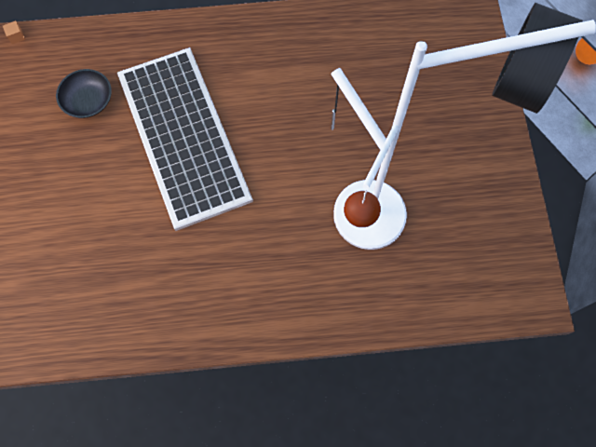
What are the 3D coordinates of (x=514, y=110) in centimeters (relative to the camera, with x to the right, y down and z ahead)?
(36.3, -19.0, 111.2)

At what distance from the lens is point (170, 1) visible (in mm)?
2228

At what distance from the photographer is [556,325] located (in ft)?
3.27

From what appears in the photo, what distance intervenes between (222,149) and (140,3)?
1.37m

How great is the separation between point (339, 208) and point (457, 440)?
1018mm

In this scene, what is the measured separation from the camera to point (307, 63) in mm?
1141

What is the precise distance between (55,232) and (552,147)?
1.57 m

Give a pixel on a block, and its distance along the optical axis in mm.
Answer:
(13, 33), 1133 mm

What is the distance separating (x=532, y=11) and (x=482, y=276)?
0.48 m

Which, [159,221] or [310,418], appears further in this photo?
[310,418]

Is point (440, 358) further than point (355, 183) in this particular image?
Yes

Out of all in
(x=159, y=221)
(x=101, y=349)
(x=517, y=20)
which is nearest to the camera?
(x=101, y=349)

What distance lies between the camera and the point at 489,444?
1.77 meters

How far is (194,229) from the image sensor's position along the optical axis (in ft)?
3.42

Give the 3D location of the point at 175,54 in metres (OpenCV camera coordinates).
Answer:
(-0.209, -0.288, 1.131)

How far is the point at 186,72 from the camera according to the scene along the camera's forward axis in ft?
3.67

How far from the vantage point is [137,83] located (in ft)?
3.64

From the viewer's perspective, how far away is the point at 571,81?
1876 mm

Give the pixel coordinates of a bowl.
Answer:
(84,93)
